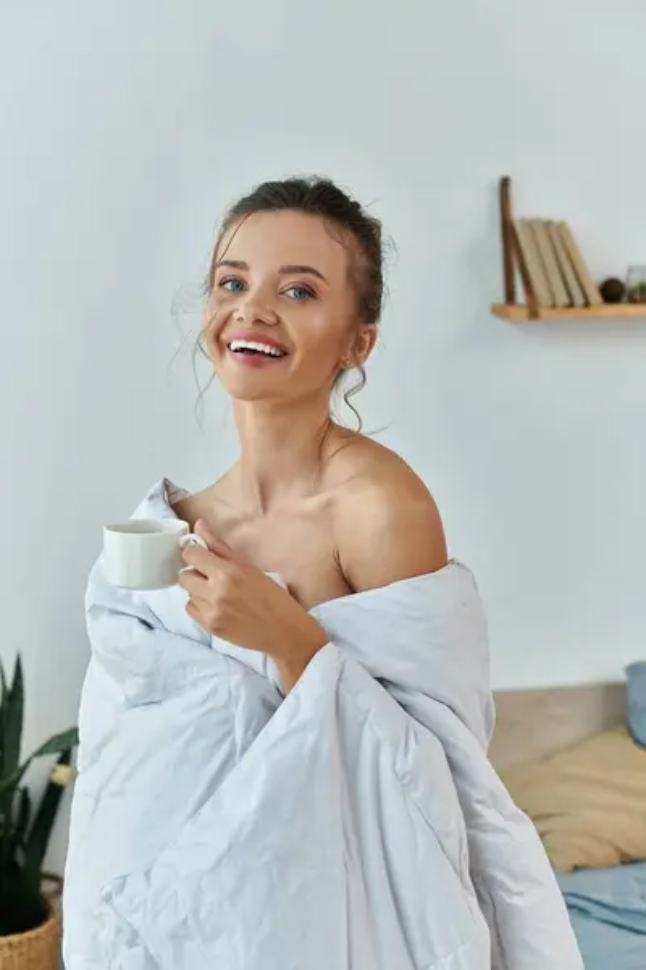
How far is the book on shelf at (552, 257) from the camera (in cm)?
289.8
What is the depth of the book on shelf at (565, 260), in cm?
291.0
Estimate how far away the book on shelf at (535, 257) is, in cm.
287.3
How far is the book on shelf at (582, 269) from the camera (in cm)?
291.2
